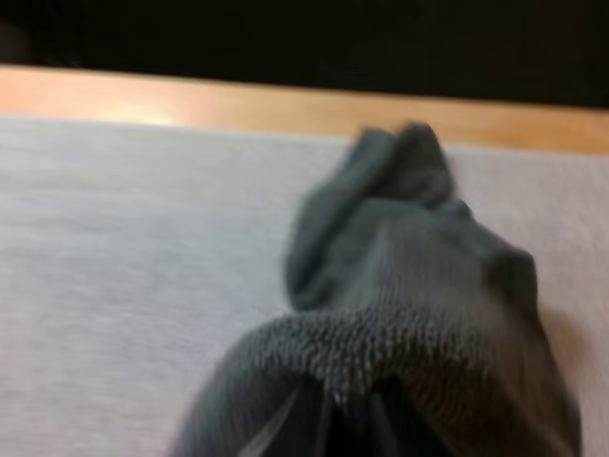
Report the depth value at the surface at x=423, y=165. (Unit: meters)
Approximately 0.465 m
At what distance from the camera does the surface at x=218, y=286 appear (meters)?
Approximately 0.451 m
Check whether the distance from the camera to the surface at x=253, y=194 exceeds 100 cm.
No
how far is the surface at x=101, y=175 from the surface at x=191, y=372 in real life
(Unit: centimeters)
Approximately 19.3 cm
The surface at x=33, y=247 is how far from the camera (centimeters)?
Approximately 47.2 cm
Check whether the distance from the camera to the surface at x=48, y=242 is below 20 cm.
No
